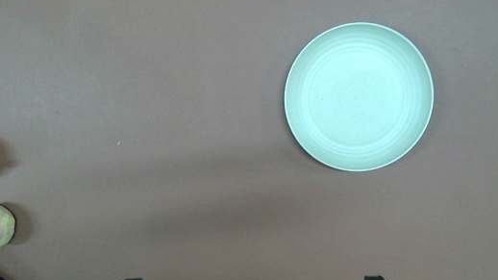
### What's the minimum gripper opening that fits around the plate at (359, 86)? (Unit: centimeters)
22.6 centimeters.

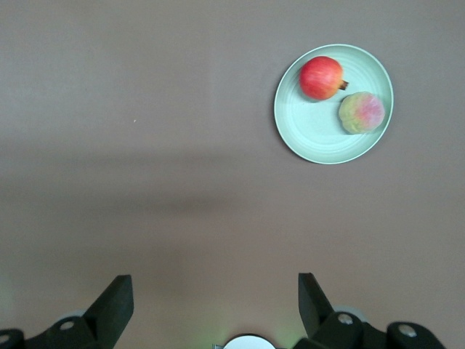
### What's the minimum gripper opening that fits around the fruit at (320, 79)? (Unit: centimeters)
7.3 centimeters.

